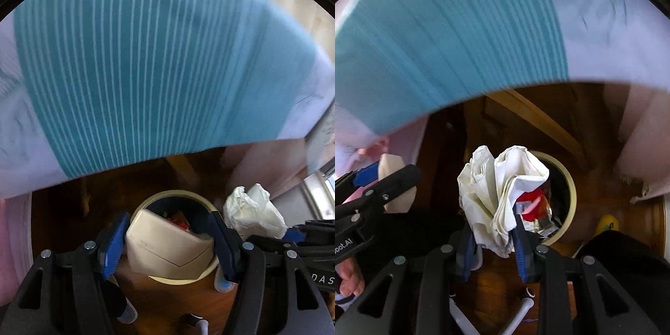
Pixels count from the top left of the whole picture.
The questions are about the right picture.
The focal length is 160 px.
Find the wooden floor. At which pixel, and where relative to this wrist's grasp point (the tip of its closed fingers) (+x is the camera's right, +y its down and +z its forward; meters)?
[609, 196], offset (0.367, 0.043, 0.313)

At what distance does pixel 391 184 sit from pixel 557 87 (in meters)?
0.846

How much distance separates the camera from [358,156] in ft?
0.814

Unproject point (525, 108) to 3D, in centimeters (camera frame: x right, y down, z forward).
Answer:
(4.7, -11.7, 29.9)

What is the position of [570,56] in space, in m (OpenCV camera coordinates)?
(0.040, -0.064, 0.069)

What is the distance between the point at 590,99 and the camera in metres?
0.603

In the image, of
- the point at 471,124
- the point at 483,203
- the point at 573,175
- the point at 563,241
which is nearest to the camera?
the point at 483,203

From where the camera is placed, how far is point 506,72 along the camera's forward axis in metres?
0.086

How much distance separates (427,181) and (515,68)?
560 mm

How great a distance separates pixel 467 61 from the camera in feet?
0.258

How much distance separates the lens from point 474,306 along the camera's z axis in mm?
447

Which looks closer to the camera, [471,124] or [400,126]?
[400,126]

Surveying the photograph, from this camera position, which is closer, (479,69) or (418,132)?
(479,69)

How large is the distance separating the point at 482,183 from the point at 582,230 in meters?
0.478

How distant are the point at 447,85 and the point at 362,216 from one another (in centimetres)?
10.8

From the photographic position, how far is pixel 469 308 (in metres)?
0.446

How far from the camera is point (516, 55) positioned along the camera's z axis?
7.4cm

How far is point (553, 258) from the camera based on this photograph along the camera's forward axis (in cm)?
6.8
